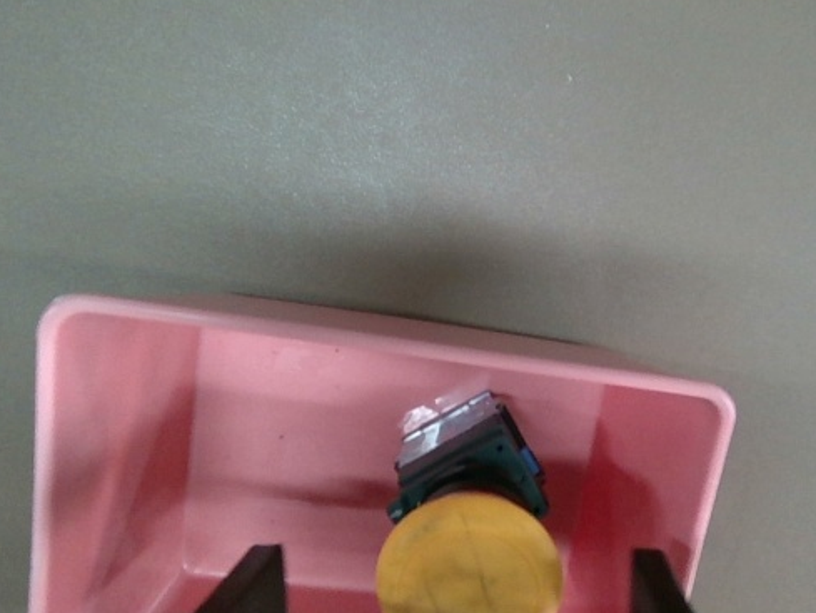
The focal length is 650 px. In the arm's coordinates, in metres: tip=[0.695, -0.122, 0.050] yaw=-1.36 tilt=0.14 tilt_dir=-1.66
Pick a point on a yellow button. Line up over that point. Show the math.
Yellow button: pixel (469, 583)
Where the gripper would land: (464, 570)
Error right in the picture ≈ -0.001 m
Error up in the picture ≈ 0.014 m (as if seen from straight overhead; perspective puts the point's pixel below the landing spot)
Picture right, in the arm's axes = (cos(yaw), sin(yaw)) = (cos(-1.36), sin(-1.36)) = (0.209, -0.978)
Picture up, in the arm's axes = (-sin(yaw), cos(yaw)) = (0.978, 0.209)
Move = error right · picture right + error up · picture up = -0.001 · (0.209, -0.978) + 0.014 · (0.978, 0.209) = (0.013, 0.004) m
New position = tip + move = (0.695, -0.122) + (0.013, 0.004) = (0.708, -0.118) m
Length of the move = √(0.013² + 0.004²) = 0.014 m
Lined up already (within 0.02 m)? 0.014 < 0.02, so yes
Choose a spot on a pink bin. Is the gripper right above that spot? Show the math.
Pink bin: pixel (119, 433)
Where the gripper would land: (464, 570)
Error right in the picture ≈ -0.079 m
Error up in the picture ≈ 0.040 m
Picture right, in the arm's axes = (cos(yaw), sin(yaw)) = (cos(-1.36), sin(-1.36)) = (0.209, -0.978)
Picture up, in the arm's axes = (-sin(yaw), cos(yaw)) = (0.978, 0.209)
Move = error right · picture right + error up · picture up = -0.079 · (0.209, -0.978) + 0.040 · (0.978, 0.209) = (0.023, 0.086) m
New position = tip + move = (0.695, -0.122) + (0.023, 0.086) = (0.718, -0.036) m
Length of the move = √(0.023² + 0.086²) = 0.089 m
Lined up (within 0.02 m)? 0.089 ≥ 0.02, so no
